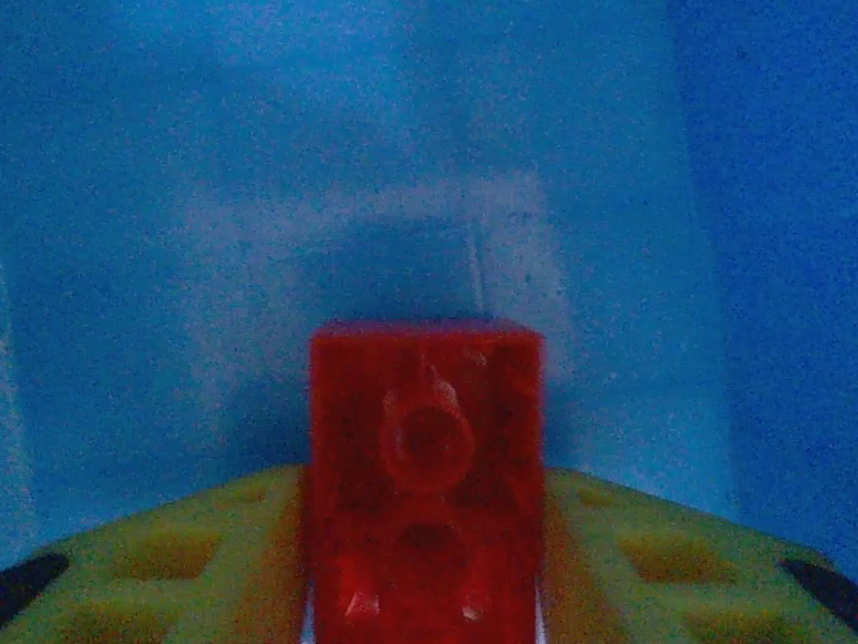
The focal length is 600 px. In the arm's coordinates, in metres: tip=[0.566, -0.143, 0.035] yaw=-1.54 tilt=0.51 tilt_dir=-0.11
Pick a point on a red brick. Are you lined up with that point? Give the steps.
Red brick: pixel (425, 448)
Where the gripper would land: (420, 497)
Offset right in the image ≈ -0.001 m
Offset up in the image ≈ 0.011 m
Image right, in the arm's axes = (cos(yaw), sin(yaw)) = (cos(-1.54), sin(-1.54)) = (0.031, -1.000)
Image up, in the arm's axes = (-sin(yaw), cos(yaw)) = (1.000, 0.031)
Move = offset right × image right + offset up × image up = -0.001 × (0.031, -1.000) + 0.011 × (1.000, 0.031) = (0.011, 0.001) m
Target = tip + move = (0.566, -0.143) + (0.011, 0.001) = (0.577, -0.142) m
Distance to move = √(0.011² + 0.001²) = 0.011 m
Lined up (within 0.02 m)? 0.011 < 0.02, so yes
